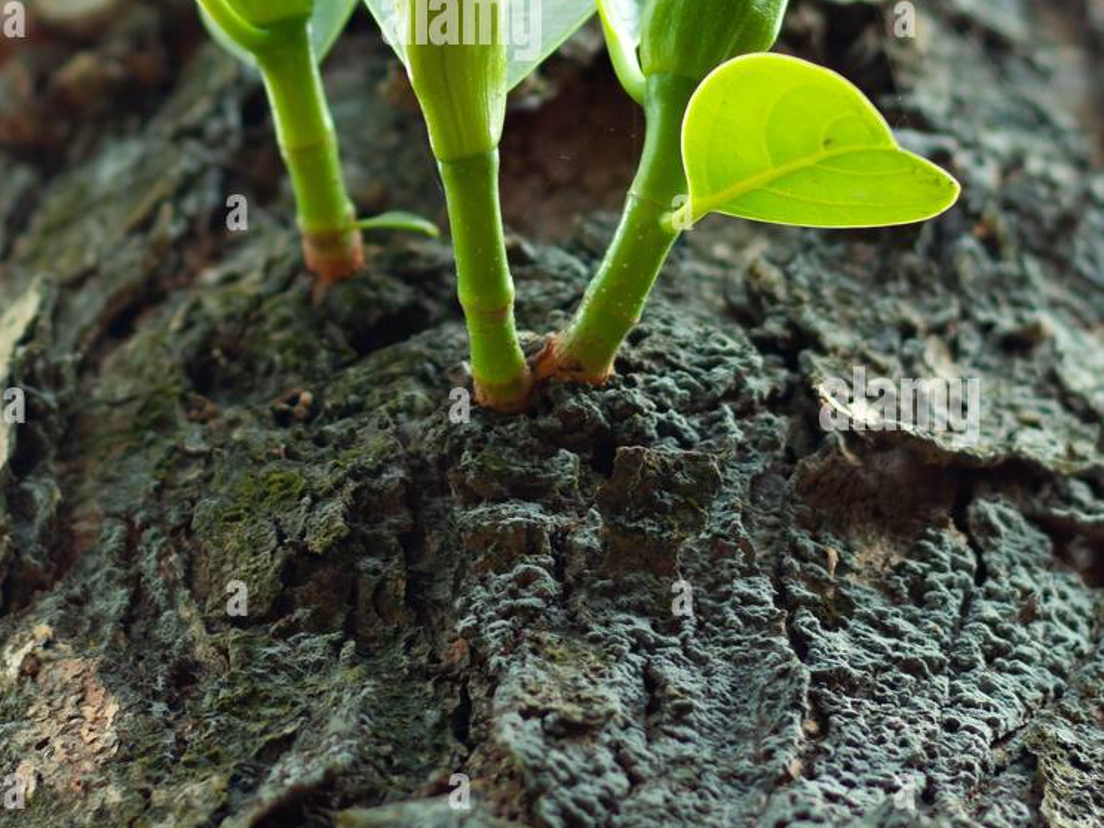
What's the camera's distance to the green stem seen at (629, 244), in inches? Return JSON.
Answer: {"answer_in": 8.5}
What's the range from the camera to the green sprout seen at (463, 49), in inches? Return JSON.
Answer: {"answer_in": 8.1}
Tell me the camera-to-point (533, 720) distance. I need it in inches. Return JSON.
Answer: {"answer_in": 8.1}
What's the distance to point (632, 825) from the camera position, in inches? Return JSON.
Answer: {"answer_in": 7.9}
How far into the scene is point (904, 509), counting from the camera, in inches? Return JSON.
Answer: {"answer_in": 9.1}
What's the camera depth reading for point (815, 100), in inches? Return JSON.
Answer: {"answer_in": 7.8}
